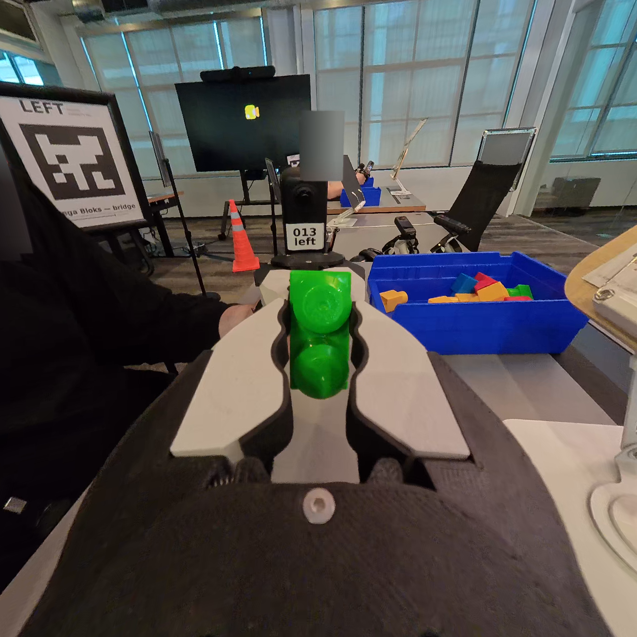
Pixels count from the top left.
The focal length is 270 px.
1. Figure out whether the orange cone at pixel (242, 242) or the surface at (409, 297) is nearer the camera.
The surface at (409, 297)
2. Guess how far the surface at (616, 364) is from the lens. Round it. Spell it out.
Thirty-nine centimetres
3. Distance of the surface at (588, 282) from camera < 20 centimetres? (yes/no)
No
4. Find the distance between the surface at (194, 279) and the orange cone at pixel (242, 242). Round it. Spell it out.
Sixty-four centimetres
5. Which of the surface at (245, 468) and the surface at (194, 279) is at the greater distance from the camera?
The surface at (194, 279)
